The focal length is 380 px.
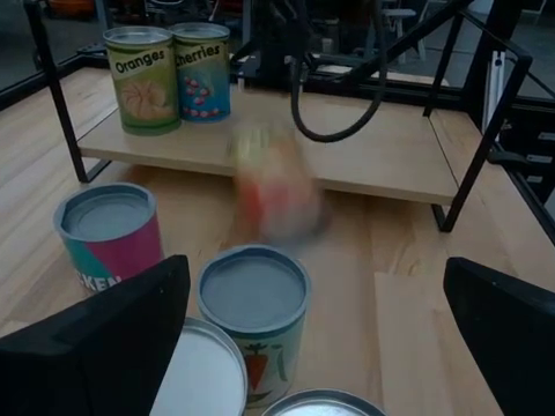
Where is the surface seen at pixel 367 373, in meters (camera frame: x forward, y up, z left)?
(0.258, -0.116, -0.063)

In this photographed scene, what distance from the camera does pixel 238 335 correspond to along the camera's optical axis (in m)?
0.175

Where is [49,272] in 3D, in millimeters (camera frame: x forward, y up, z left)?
(316, -53, 190)

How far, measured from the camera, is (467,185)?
1.154 feet

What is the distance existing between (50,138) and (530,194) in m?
0.619

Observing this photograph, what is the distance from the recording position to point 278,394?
22.8 cm

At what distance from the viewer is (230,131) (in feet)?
1.446

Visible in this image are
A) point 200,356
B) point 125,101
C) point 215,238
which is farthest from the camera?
point 125,101

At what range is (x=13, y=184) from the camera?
16.15 inches

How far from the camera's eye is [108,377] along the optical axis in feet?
0.214

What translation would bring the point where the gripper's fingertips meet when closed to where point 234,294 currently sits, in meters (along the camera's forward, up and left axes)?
(0.087, -0.025, 0.036)

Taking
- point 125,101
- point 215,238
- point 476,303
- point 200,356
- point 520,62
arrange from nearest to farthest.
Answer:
point 476,303 → point 200,356 → point 520,62 → point 215,238 → point 125,101

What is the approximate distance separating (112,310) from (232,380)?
9.7cm

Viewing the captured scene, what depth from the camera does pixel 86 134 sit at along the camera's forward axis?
0.413 meters

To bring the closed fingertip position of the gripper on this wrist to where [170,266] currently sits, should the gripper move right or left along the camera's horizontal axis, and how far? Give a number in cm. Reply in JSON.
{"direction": "left", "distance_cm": 4.1}

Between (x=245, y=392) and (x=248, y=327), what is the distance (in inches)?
1.50

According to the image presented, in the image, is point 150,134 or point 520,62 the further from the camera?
point 150,134

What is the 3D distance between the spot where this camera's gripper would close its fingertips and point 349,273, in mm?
235

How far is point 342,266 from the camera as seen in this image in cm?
34.1

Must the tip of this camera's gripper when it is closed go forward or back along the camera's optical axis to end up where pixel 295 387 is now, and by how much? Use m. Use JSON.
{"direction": "forward", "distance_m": 0.139}

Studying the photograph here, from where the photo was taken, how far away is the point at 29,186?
16.07 inches

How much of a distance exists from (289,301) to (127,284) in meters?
0.127

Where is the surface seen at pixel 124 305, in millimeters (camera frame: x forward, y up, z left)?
(71, -18, 29)

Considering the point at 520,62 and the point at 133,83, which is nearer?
the point at 520,62

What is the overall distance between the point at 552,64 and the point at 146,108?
4289 millimetres

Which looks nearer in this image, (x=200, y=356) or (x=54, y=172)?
(x=200, y=356)

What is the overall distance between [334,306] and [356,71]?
0.488m
